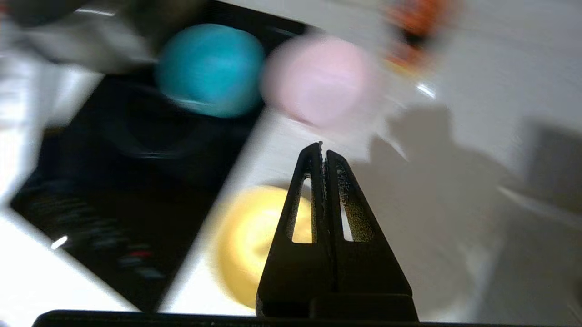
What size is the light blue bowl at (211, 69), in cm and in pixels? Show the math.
Actual size ≈ 12.9 cm
Edge pixels: (159, 60), (259, 78)
Apparent size = √((259 - 159)² + (78 - 60)²) = 102 px
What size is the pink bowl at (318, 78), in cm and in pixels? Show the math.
Actual size ≈ 14.0 cm
Edge pixels: (267, 63), (365, 93)
Apparent size = √((365 - 267)² + (93 - 63)²) = 102 px
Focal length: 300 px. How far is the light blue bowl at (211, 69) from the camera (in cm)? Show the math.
Distance = focal length × actual size / apparent size = 300 × 12.9 / 102 = 37.9 cm
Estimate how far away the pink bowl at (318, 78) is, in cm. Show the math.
Distance = focal length × actual size / apparent size = 300 × 14.0 / 102 = 41.2 cm
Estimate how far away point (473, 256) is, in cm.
30.3
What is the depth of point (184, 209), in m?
0.363
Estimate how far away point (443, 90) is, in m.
0.367
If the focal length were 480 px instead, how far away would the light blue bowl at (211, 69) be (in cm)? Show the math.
Distance = focal length × actual size / apparent size = 480 × 12.9 / 102 = 60.7 cm
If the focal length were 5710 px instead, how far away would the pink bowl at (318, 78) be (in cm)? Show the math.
Distance = focal length × actual size / apparent size = 5710 × 14.0 / 102 = 783.7 cm
